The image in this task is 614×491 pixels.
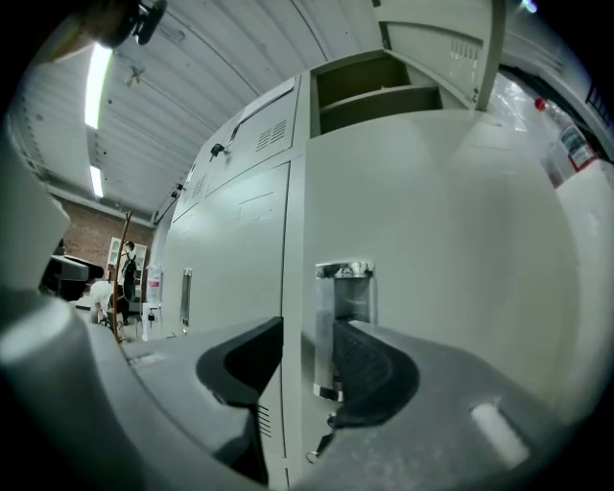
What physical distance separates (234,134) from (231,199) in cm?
28.7

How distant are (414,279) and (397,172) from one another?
9.6cm

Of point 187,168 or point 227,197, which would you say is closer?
point 227,197

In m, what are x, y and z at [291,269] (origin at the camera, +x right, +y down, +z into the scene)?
(-0.018, 0.024, 0.142)

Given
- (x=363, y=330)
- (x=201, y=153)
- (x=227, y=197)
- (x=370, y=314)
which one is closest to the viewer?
(x=363, y=330)

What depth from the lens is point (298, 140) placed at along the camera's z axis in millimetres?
189

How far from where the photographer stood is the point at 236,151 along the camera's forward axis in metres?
0.29

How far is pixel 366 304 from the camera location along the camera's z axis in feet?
0.34

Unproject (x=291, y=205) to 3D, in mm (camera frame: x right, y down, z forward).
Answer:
(-21, -46, 161)

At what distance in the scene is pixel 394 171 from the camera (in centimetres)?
11.5

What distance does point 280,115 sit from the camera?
0.24m

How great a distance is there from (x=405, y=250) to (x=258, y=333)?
11.4cm

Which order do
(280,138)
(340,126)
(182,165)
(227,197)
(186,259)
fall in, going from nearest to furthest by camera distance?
(280,138), (227,197), (186,259), (340,126), (182,165)

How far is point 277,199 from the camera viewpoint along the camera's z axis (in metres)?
0.17

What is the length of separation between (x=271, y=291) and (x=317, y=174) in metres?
0.14

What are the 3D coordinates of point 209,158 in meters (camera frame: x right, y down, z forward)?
(-0.337, -0.296, 0.389)

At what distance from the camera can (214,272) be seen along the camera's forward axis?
0.20 m

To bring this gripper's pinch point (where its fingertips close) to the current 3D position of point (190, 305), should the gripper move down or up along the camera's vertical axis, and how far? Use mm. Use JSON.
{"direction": "down", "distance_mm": 63}

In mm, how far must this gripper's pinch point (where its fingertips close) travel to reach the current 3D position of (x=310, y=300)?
19

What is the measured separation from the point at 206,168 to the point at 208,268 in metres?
0.36

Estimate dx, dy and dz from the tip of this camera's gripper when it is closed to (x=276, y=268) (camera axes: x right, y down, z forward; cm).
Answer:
(-2.7, -3.0, 4.3)

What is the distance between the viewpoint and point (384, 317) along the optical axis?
0.10 metres

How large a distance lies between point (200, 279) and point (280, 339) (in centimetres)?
21.8

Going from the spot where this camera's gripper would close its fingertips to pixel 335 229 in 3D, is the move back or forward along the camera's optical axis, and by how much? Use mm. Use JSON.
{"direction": "forward", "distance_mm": 22}

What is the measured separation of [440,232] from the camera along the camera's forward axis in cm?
8.7

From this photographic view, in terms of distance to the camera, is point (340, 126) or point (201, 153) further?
point (201, 153)

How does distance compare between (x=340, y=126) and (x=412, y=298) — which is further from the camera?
(x=340, y=126)
